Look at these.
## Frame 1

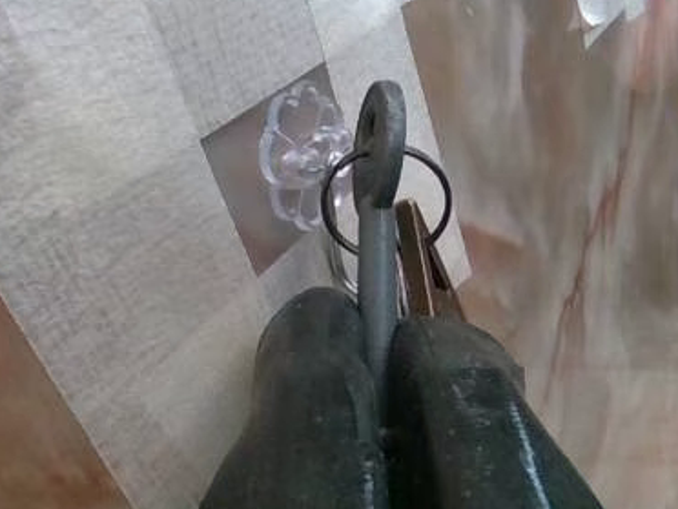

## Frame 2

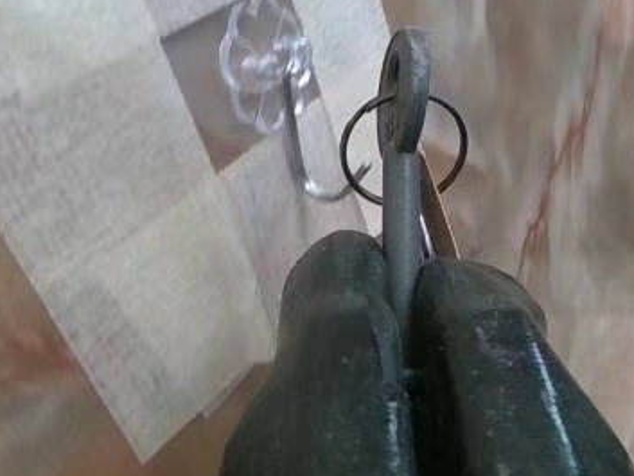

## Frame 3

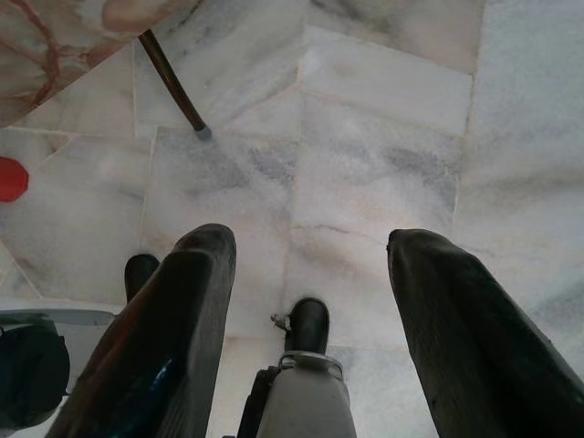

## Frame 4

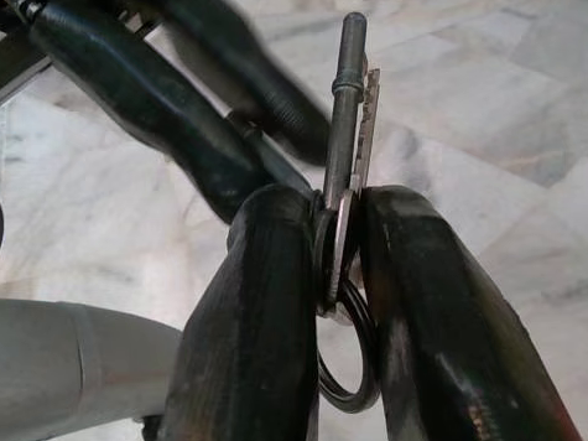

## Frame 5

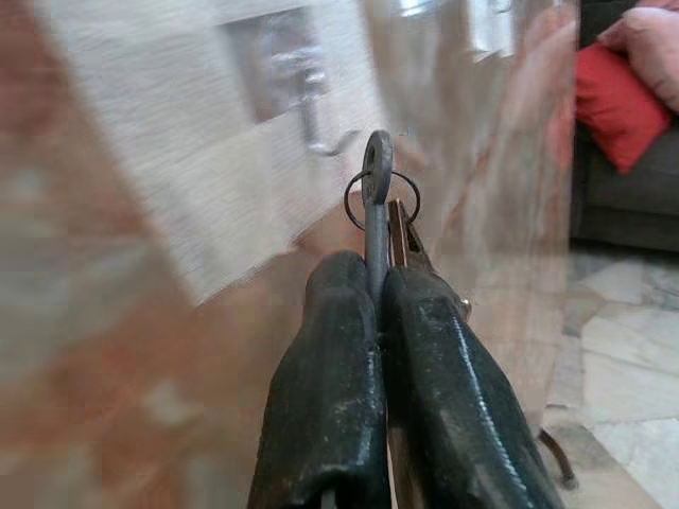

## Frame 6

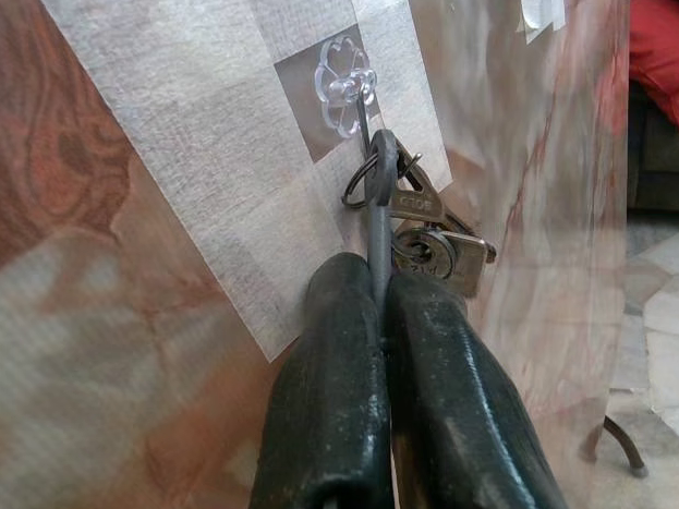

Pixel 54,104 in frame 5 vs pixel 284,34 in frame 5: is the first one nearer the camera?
yes
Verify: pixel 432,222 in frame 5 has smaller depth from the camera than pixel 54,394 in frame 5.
no
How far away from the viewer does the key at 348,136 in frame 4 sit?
Roughly 4.4 inches from the viewpoint.
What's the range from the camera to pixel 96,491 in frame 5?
Around 3.3 inches.
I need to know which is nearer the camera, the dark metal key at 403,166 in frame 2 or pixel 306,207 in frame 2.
The nearer one is the dark metal key at 403,166 in frame 2.
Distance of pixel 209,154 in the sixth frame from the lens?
I'd say 3.2 inches.
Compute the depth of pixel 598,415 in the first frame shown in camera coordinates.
That's 10.1 inches.
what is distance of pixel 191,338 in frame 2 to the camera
4.5 inches or so.
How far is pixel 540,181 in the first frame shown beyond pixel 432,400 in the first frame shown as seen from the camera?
Around 5.2 inches, I think.
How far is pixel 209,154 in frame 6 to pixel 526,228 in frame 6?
About 7.7 inches, straight-line.
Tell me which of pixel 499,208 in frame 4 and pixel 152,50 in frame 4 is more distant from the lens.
The more distant is pixel 499,208 in frame 4.
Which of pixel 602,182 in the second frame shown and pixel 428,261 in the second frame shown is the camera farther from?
My answer is pixel 602,182 in the second frame shown.
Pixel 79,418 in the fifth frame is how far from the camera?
3.1 inches, roughly.
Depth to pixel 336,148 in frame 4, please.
Roughly 4.4 inches.
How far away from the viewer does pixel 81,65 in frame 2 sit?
Roughly 3.7 inches from the viewpoint.
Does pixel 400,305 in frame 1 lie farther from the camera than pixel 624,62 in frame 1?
no
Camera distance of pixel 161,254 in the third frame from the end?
Close to 39.9 inches.
